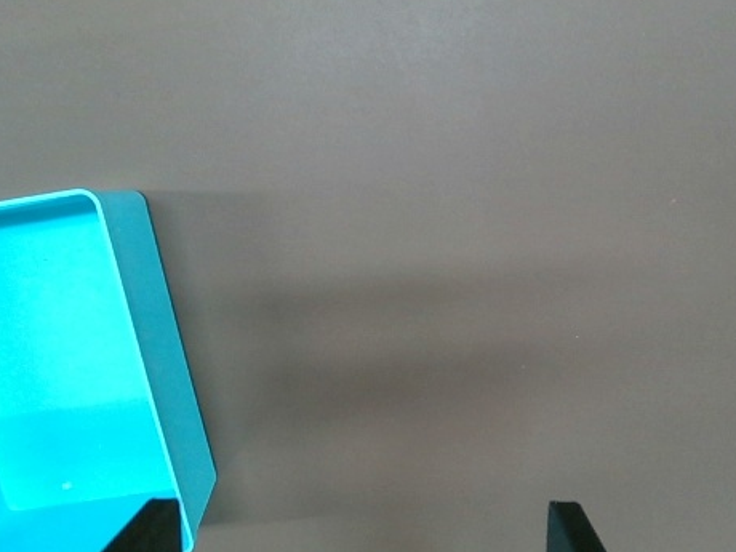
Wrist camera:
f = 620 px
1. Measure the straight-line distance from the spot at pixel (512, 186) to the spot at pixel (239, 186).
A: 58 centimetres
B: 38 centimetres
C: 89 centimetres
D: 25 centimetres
D: 25 centimetres
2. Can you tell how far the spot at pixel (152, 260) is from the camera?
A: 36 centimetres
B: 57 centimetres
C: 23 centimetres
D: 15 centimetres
B: 57 centimetres
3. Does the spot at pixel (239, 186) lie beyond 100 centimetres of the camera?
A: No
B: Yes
A: No
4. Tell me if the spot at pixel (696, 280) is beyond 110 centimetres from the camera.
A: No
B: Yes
A: No
